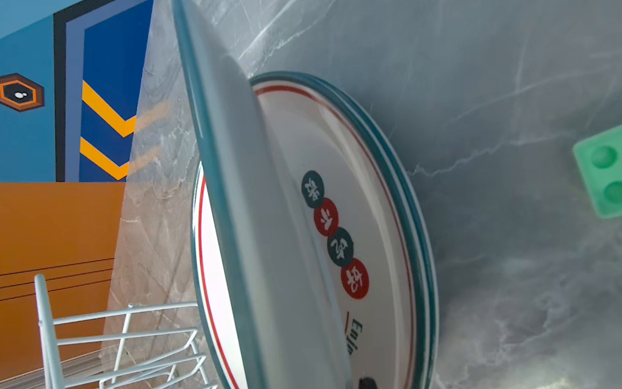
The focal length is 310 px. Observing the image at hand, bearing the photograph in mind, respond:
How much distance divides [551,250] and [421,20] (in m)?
0.098

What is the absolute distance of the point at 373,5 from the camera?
0.486 ft

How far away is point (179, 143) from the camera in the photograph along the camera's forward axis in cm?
34.5

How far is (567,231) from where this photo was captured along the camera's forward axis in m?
0.090

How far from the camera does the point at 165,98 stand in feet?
1.212

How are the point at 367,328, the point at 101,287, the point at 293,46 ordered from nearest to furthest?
the point at 367,328, the point at 293,46, the point at 101,287

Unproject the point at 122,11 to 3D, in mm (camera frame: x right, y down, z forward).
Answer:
(-211, -194, 402)

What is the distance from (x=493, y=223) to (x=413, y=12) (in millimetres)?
88

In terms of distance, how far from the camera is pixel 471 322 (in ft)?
0.376

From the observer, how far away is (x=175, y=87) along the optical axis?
344mm

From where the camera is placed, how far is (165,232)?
0.399 meters

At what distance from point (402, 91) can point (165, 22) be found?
0.313 m

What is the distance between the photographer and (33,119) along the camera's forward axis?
0.442m

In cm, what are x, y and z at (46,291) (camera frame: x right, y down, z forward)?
(-17.0, 6.0, 22.3)

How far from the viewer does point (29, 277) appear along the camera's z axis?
61.4 centimetres

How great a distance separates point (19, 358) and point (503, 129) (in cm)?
103.6

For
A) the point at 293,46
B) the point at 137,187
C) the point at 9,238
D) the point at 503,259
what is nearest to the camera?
the point at 503,259

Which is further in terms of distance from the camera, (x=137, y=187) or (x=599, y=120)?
(x=137, y=187)

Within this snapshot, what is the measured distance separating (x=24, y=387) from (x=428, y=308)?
108.1cm

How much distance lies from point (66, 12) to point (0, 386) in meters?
0.851

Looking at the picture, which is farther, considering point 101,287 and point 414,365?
point 101,287

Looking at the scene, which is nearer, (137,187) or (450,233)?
(450,233)

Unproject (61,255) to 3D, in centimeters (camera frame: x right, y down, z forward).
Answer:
(-43.9, 10.6, 61.3)
